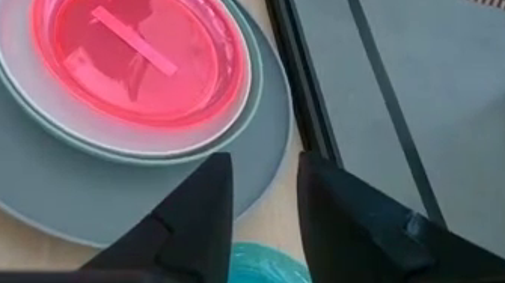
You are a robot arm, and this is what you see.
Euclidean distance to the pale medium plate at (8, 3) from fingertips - 10.1 inches
